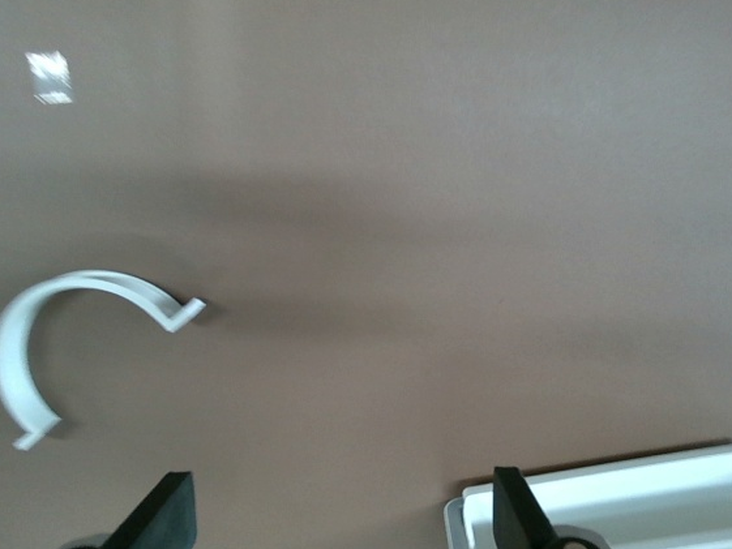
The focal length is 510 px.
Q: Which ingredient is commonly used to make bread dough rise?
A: Yeast.
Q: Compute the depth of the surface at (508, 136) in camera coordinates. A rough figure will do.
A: 0.37 m
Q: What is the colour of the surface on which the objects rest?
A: The surface is greyish brown.
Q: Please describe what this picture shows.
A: The picture shows a plain surface viewed from a gripper camera, with a curved clip-like piece on the left, a small shiny patch at the upper left, part of a tray-like object at the lower right, and two dark gripper fingers at the bottom edge.
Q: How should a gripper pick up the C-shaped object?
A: Gently pinch across its curved band.
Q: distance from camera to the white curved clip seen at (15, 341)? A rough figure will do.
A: 0.41 m
